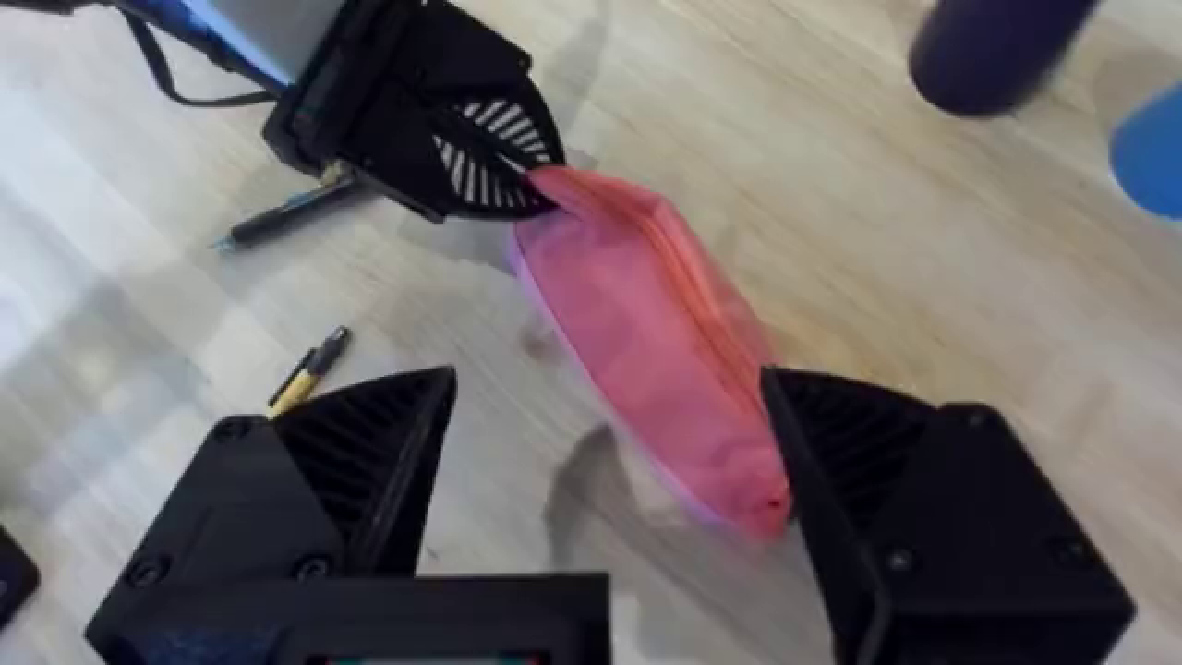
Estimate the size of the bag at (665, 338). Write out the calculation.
Real span ≈ 19.9 cm
Edge pixels: (545, 166), (787, 511)
Span in the image = √((787 − 545)² + (511 − 166)²) = 421 px
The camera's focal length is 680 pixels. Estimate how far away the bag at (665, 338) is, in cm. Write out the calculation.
Depth = focal length × real span / span in the image = 680 × 19.9 / 421 = 32.1 cm
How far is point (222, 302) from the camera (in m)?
0.431
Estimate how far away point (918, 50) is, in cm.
39.1
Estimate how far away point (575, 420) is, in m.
0.385
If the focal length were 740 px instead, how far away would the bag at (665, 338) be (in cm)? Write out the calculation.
Depth = focal length × real span / span in the image = 740 × 19.9 / 421 = 35.0 cm
